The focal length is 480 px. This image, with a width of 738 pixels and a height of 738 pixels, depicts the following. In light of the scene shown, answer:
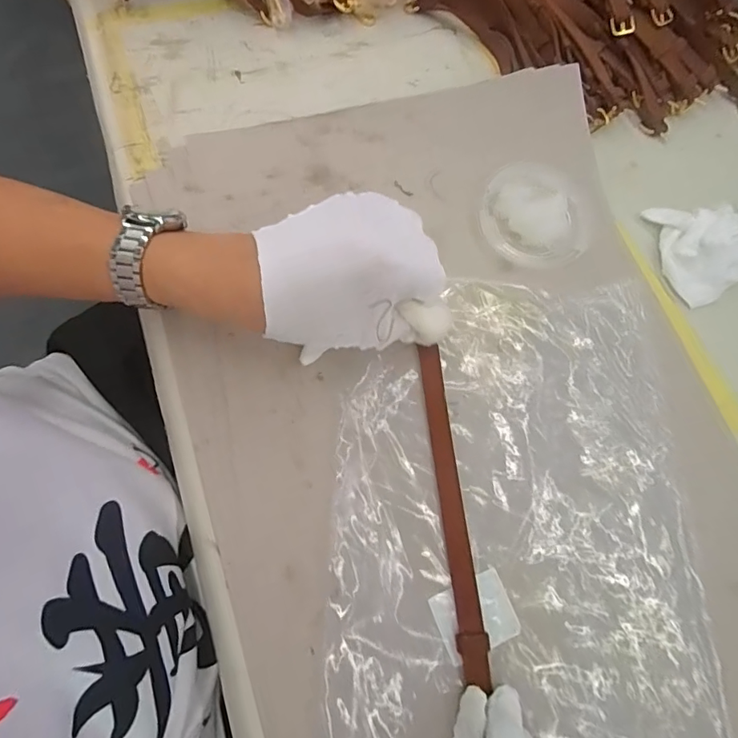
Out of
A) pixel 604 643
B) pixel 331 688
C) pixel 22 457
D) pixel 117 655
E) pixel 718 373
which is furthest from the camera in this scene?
pixel 718 373

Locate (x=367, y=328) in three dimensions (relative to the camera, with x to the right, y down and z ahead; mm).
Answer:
(-2, -27, 312)

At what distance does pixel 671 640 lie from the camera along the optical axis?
1.102ft

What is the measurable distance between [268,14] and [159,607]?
54.5cm

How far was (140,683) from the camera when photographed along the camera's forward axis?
27.1cm

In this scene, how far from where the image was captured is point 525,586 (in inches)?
13.25

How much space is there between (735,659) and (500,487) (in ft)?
0.58

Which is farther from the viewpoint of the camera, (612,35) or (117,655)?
(612,35)

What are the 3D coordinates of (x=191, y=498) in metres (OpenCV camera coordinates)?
(-0.120, 0.085, 0.332)

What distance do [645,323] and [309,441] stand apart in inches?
11.16

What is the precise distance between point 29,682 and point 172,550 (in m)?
0.11

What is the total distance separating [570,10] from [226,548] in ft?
1.98

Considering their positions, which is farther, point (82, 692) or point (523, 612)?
point (523, 612)

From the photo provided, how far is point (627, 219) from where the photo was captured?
0.45 metres

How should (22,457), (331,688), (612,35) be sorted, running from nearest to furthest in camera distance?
1. (22,457)
2. (331,688)
3. (612,35)

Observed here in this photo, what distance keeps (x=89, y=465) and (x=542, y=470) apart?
0.29 m

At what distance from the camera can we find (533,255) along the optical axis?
1.384 feet

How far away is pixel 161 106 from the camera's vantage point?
43.5 cm

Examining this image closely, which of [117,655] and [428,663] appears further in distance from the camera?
[428,663]

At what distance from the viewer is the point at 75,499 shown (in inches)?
10.42

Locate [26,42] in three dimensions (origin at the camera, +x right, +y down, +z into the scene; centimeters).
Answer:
(-109.9, -104.7, 143.3)

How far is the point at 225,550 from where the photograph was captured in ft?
1.05

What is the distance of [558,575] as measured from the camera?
343 millimetres
